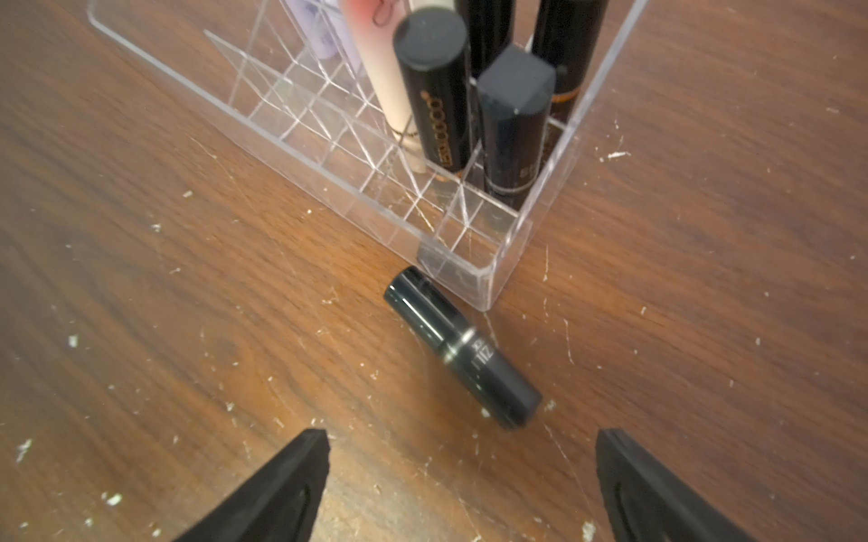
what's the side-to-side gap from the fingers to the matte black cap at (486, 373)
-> 1.5 centimetres to the right
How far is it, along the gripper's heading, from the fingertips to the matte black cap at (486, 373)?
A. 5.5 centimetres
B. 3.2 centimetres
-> B
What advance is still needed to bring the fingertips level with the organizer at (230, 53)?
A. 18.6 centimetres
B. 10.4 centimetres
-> A
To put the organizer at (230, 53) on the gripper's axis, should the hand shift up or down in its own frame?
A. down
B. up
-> B
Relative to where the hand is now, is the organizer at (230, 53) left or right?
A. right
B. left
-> B
